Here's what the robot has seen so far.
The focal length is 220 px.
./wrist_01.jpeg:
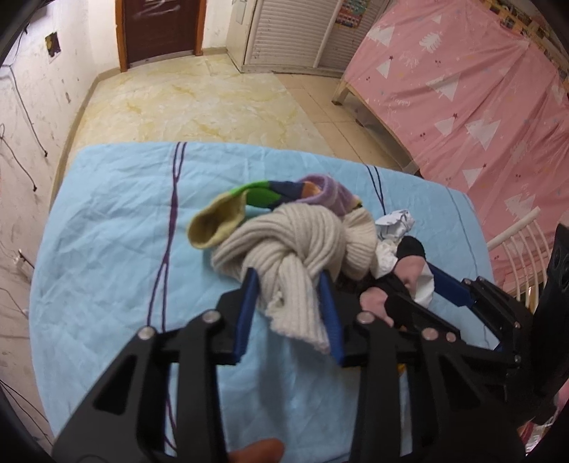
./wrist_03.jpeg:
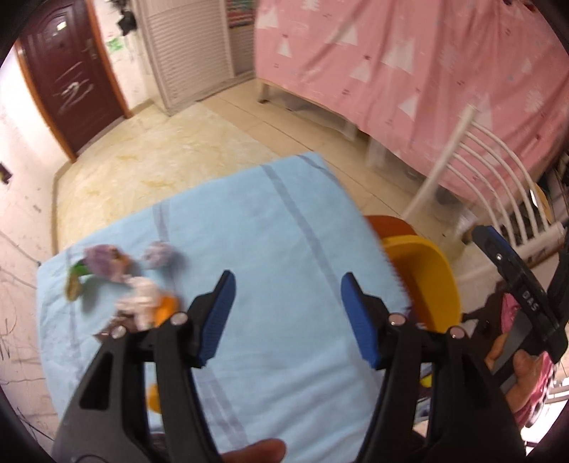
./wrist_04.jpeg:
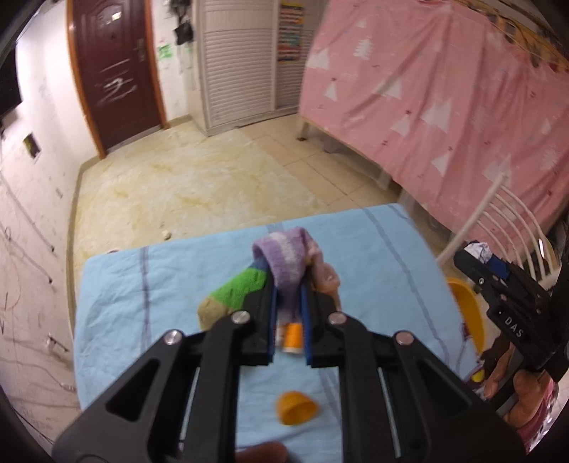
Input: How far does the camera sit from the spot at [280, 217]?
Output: 136.5 centimeters.
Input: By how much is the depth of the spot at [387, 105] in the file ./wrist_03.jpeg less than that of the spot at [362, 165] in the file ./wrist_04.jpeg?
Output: 65.0 centimeters.
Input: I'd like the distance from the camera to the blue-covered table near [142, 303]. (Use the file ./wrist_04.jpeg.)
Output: 23.6 centimeters.
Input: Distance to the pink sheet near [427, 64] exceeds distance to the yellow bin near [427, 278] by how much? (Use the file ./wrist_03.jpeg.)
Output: 29.1 centimeters.
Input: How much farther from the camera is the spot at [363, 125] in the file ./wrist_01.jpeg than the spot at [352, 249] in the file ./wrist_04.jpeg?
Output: 132.1 centimeters.
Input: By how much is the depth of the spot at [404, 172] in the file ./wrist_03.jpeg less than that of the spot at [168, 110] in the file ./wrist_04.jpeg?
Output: 68.0 centimeters.
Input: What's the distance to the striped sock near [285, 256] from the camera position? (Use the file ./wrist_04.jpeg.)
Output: 10.5 centimeters.
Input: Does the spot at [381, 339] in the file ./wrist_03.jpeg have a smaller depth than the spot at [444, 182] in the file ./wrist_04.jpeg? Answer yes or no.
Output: Yes.
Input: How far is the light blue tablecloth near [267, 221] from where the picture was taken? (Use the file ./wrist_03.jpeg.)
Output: 26.7 centimeters.
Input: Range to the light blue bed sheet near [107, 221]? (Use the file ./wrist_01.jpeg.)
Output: 13.6 centimeters.
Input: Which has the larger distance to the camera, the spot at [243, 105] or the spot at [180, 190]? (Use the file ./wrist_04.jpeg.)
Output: The spot at [243, 105].
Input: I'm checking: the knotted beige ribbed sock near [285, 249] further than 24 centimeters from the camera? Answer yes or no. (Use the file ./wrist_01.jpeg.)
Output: No.
